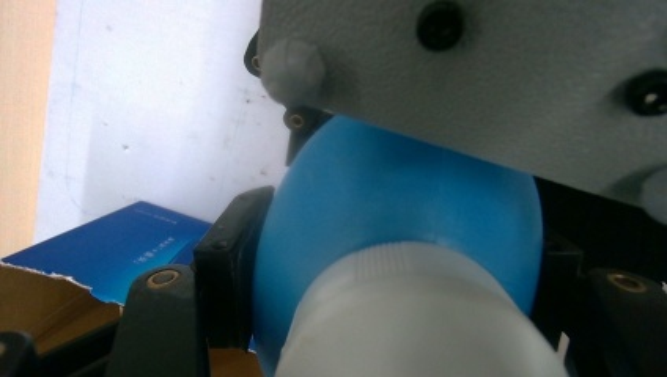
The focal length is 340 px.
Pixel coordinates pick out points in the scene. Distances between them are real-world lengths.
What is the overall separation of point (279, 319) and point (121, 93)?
377mm

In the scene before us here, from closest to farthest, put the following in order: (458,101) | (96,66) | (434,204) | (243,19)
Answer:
(458,101)
(434,204)
(243,19)
(96,66)

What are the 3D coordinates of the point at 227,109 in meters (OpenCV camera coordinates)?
(-0.112, -0.084, 0.356)

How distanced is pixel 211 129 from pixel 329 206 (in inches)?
12.79

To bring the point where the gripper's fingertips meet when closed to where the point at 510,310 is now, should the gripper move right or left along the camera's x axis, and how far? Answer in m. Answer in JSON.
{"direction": "right", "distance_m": 0.017}

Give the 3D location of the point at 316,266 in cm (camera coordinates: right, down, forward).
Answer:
(-0.4, 1.6, 7.1)

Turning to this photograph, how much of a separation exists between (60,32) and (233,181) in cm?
23.0

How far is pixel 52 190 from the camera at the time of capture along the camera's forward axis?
394 millimetres

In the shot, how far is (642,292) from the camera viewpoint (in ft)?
0.215

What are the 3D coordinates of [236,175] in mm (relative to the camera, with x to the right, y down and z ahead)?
(-107, -15, 374)

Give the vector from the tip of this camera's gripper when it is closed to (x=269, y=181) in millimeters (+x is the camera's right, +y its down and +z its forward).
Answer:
(-80, -16, 260)

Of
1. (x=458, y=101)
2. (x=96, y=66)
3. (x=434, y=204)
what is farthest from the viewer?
(x=96, y=66)

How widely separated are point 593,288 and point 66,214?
49.6cm

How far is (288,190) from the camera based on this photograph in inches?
3.14

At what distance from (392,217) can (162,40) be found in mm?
366

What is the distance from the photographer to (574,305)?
0.073 m

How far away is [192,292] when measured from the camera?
0.067m

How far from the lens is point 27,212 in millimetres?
412

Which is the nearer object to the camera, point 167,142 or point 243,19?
point 243,19

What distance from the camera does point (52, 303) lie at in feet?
0.984

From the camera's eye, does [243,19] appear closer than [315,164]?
No

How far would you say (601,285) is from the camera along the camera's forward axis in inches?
2.65

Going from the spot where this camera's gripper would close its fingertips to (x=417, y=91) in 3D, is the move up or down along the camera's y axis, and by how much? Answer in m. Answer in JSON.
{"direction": "up", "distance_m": 0.021}

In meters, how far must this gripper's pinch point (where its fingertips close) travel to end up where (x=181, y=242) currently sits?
0.271

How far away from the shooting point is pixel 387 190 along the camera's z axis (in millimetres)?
70

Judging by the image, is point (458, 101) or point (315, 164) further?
point (315, 164)

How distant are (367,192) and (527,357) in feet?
0.127
